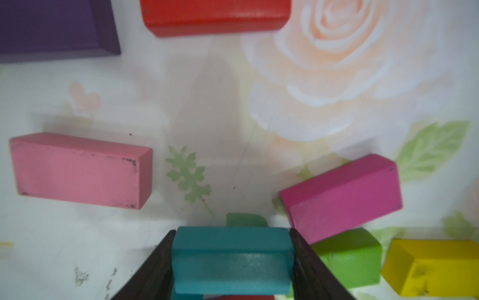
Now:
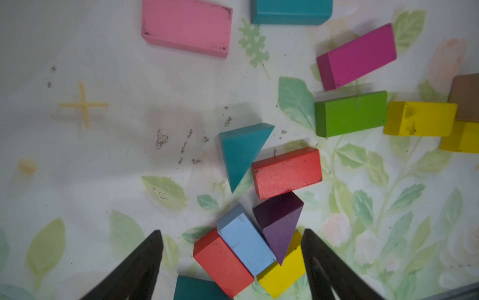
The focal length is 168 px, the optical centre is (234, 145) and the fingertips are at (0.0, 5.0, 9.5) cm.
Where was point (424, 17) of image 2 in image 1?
[465, 130]
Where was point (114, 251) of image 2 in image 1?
out of view
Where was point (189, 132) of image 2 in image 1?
[114, 270]
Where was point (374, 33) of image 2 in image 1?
[366, 177]
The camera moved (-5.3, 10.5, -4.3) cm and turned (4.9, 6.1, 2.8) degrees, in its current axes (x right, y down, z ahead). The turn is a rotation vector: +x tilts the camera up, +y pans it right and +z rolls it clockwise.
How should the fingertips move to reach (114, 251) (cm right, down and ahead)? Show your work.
Same point in image 1: out of view, so can't triangulate
Estimated depth: about 15.2 cm
Right of the camera: about -10.8 cm
Down from the camera: about 9.0 cm
Offset = (right, down, depth) - fingertips = (-10.8, 9.0, 15.2) - (0.0, 5.0, 9.5) = (-10.8, 4.0, 5.7) cm
Between the fingers? no
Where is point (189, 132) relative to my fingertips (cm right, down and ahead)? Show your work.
Same point in image 1: (114, 270)
Lens distortion: small
Corrected for the turn = (114, 270) rotated by (-4.9, -6.1, -2.8) degrees = (81, 315)
Disparity in y = 315 - 132 = 183 px
Pixels from centre = 315 - 145 = 170 px
Depth = (focal length * move down - pixels from centre * move ahead) / disparity = (168 * 10.5 - 170 * (-4.3)) / 183 = (1764 - (-731)) / 183 = 2495 / 183 = 13.6 cm
Right of the camera = (x - centre x) * depth / focal length = (189 - 234) * 13.6 / 168 = -3.6 cm
Down from the camera = (y - centre y) * depth / focal length = (132 - 145) * 13.6 / 168 = -1.1 cm
Offset = (right, down, depth) - fingertips = (-3.6, -1.1, 13.6) - (0.0, 5.0, 9.5) = (-3.6, -6.1, 4.1) cm
Between the fingers? no
